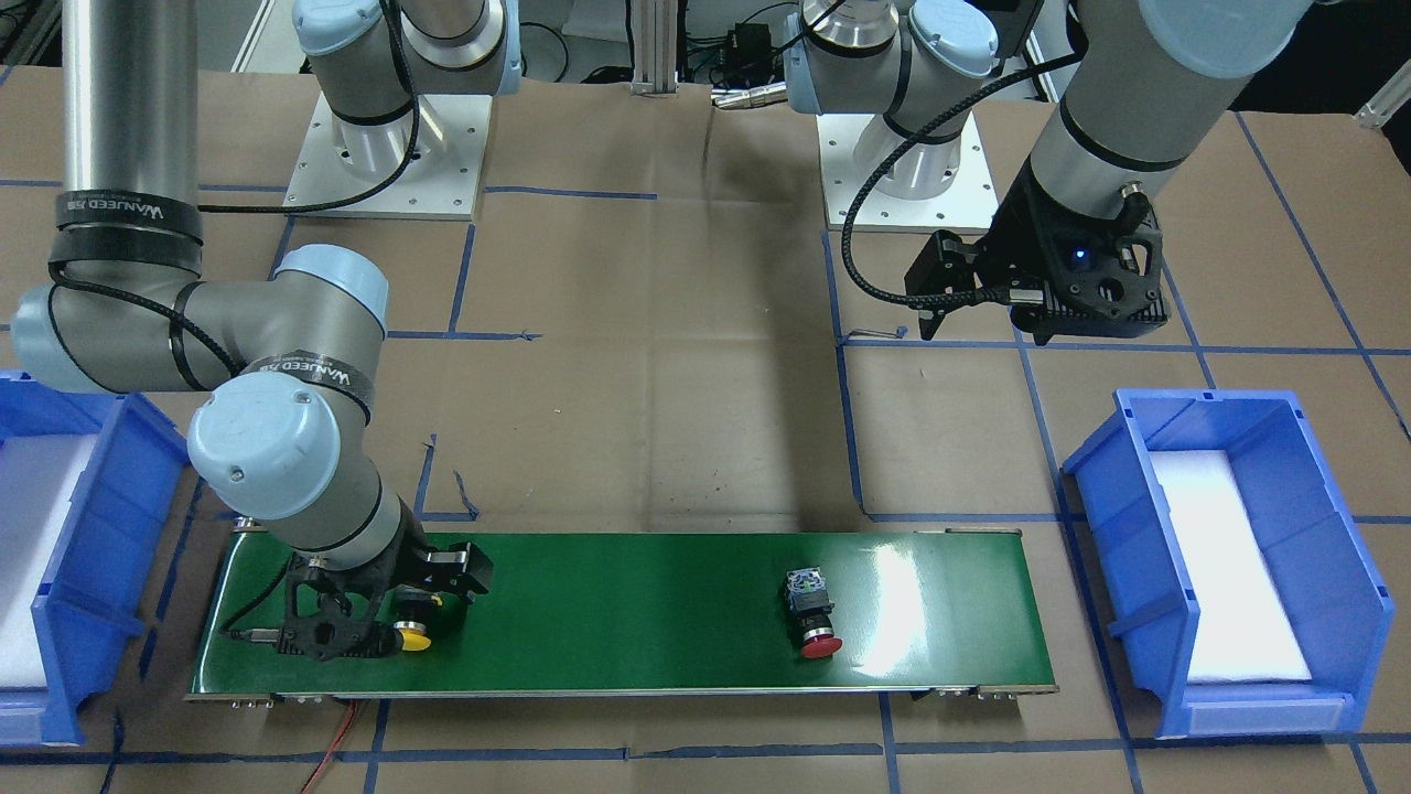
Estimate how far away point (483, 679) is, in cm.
69.3
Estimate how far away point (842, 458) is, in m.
0.90
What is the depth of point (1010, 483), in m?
0.90
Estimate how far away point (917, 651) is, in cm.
72.6
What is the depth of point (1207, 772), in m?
0.75
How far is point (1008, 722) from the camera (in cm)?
76.5
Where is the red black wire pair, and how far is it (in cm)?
(352, 707), 73.3 cm
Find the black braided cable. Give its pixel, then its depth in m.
(891, 153), 1.064 m
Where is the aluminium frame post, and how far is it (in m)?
(656, 22), 1.090 m
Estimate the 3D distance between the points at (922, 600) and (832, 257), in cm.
49.6
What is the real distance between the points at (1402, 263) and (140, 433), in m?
1.62
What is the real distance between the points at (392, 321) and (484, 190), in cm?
24.7
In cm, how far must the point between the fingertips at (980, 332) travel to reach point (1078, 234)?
16.4
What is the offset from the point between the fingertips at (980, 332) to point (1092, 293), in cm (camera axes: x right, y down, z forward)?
-0.1, -0.5, -18.2
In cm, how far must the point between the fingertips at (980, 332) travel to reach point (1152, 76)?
26.6
